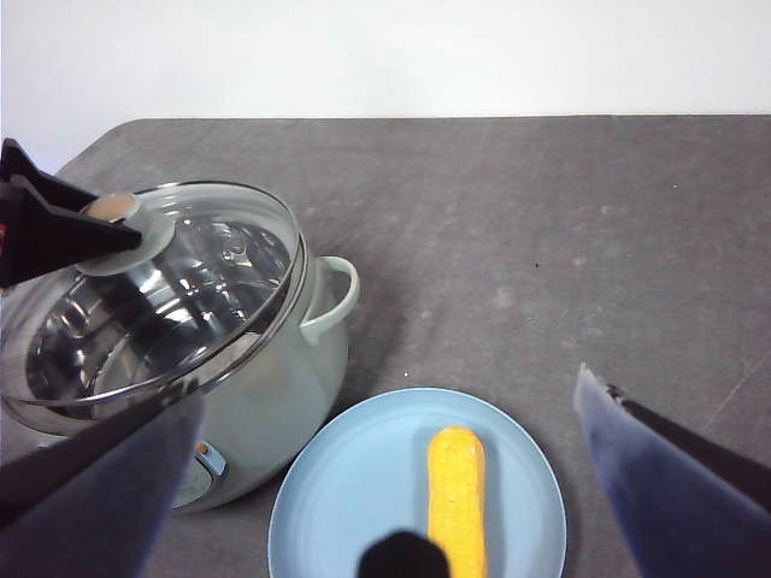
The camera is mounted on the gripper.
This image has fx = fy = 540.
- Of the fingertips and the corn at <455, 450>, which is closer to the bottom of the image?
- The corn at <455, 450> is closer to the bottom edge than the fingertips.
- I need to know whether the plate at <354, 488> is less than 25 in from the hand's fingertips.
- yes
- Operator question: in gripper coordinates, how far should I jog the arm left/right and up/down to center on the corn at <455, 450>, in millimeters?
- In the gripper frame, pointing the fingers straight at the corn at <455, 450> calls for a shift of 42 mm to the right and 168 mm down.
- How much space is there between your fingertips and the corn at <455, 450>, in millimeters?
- The gap is 259 mm.
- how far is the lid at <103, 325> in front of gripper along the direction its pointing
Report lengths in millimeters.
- About 314 mm, forward only.
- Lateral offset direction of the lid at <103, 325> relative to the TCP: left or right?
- The answer is left.
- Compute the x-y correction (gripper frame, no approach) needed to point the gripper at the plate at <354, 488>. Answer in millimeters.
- The gripper should go 30 mm to the left and 215 mm down.
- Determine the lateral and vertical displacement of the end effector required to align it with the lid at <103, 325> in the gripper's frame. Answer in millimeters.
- To line the gripper up with the lid at <103, 325> in its own frame, it should move 252 mm to the left and 130 mm down.
